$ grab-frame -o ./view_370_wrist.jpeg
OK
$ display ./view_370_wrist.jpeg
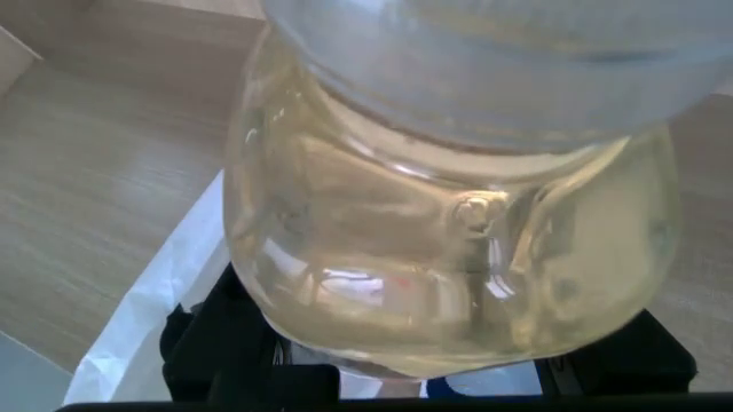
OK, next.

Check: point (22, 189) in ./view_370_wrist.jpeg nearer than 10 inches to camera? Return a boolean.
False
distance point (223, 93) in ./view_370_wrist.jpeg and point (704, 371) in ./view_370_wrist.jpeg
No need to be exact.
23 inches.
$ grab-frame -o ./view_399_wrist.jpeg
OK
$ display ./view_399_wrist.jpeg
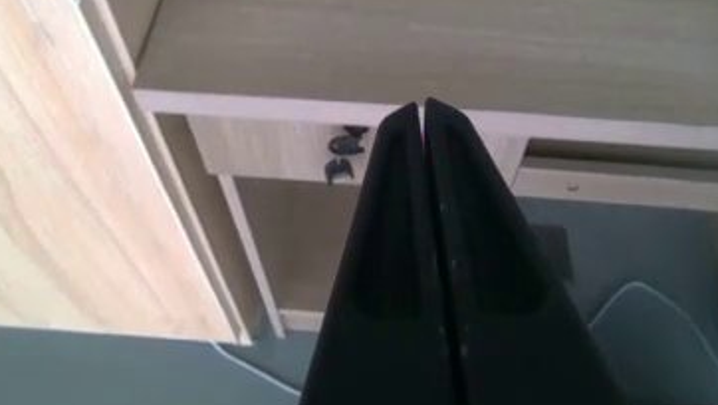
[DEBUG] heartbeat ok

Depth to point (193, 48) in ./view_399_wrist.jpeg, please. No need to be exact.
21 inches.
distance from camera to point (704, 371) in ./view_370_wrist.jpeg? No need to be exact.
11 inches.
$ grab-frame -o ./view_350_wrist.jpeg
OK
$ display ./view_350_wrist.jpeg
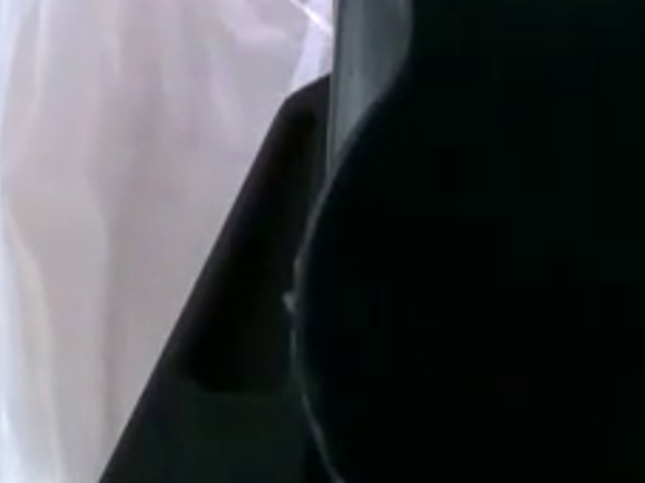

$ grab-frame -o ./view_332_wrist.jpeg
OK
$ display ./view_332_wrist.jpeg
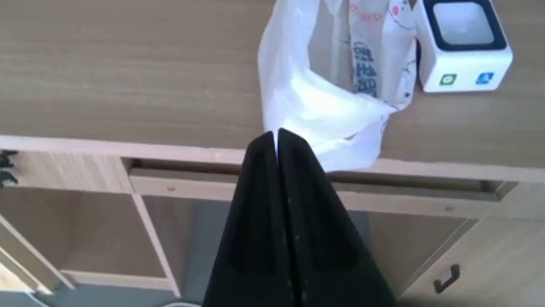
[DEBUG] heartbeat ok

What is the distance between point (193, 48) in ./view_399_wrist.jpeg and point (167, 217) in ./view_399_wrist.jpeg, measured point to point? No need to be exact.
9 inches.
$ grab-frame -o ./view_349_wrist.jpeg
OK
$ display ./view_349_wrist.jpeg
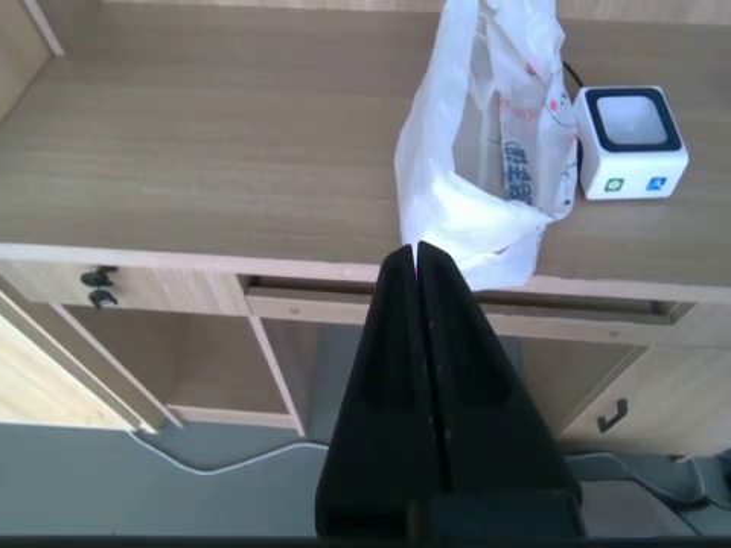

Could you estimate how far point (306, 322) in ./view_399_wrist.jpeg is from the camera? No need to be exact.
44 inches.
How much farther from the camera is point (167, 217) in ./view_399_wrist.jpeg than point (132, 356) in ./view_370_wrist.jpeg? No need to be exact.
19 inches.
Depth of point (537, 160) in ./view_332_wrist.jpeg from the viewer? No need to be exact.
20 inches.
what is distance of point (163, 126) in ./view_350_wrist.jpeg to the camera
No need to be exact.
13 inches.
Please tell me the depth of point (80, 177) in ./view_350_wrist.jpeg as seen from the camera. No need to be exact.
13 inches.
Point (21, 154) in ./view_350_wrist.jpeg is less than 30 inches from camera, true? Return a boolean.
True
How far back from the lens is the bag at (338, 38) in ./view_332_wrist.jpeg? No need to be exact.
24 inches.
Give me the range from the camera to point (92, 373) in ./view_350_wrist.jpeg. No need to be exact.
14 inches.
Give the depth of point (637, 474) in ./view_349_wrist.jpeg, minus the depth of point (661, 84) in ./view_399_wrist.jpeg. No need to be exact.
23 inches.
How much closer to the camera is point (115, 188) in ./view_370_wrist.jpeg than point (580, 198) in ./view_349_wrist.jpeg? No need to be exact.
3 inches.
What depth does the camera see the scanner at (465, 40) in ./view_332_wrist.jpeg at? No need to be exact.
21 inches.
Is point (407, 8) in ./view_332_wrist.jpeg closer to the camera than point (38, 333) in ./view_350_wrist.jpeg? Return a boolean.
False
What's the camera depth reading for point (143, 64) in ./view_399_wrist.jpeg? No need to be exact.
20 inches.
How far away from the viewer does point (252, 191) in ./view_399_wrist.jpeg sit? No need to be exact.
31 inches.
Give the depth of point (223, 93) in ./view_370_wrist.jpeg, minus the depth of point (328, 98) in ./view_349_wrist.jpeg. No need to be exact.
-5 inches.
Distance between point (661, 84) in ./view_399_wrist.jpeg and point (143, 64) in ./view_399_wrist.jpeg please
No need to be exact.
16 inches.
